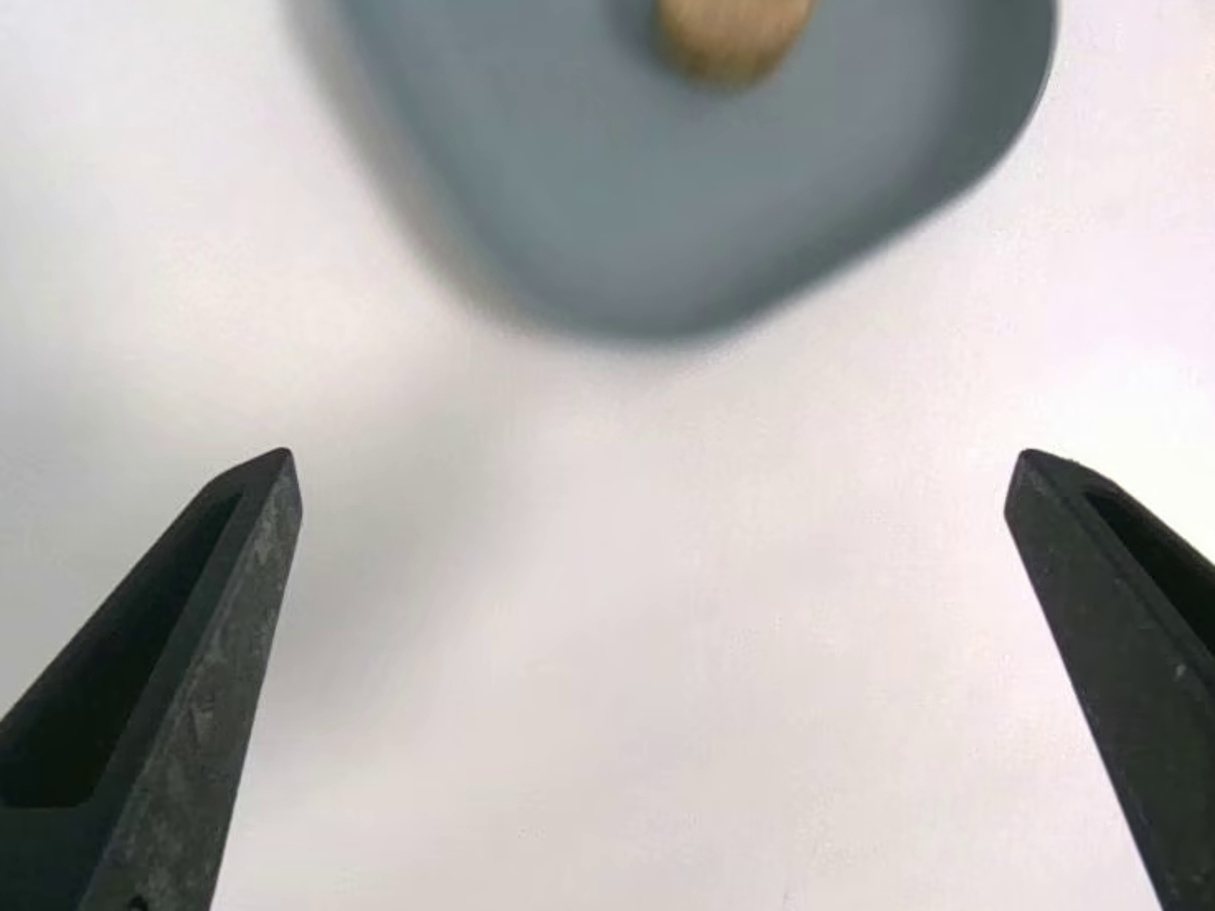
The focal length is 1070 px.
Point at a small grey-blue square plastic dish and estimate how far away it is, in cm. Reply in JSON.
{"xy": [656, 198], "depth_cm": 24.2}
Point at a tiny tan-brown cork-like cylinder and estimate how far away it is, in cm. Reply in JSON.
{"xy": [737, 12], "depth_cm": 22.2}
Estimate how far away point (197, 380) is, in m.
0.247
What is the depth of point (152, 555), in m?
0.103
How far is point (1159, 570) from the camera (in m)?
0.103
